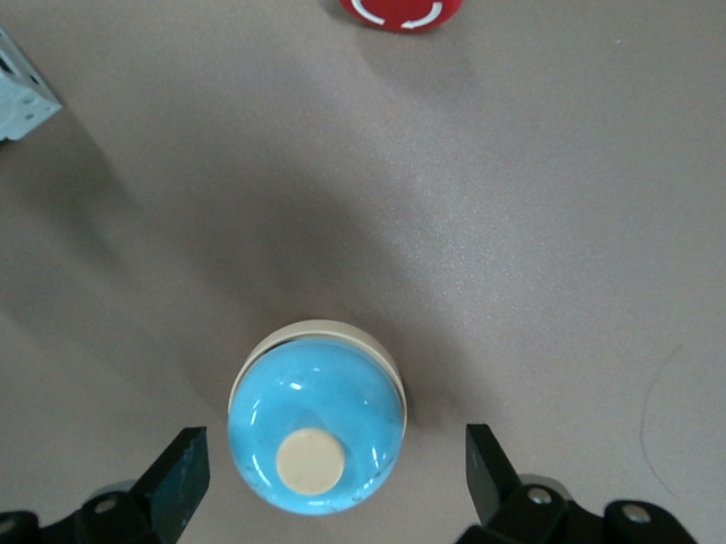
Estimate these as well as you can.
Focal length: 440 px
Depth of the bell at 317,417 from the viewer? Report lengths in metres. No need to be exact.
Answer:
0.13 m
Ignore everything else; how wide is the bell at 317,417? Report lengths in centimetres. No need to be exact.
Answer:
6 cm
